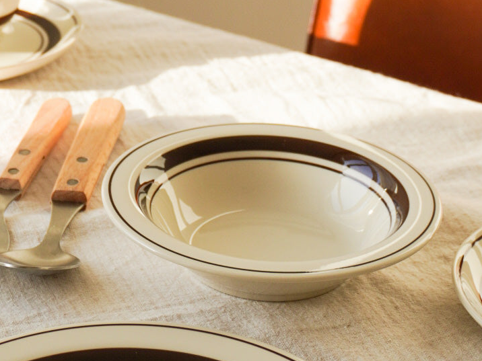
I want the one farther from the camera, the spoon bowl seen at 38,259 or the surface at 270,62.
the surface at 270,62

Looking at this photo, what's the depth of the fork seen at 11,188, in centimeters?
about 75.7 cm

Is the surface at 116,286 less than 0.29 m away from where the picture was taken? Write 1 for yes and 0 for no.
0

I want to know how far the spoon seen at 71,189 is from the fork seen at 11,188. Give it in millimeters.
about 33 mm

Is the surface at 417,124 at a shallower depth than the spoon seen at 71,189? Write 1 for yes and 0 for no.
0

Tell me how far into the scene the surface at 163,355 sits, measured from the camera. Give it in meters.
about 0.611 m

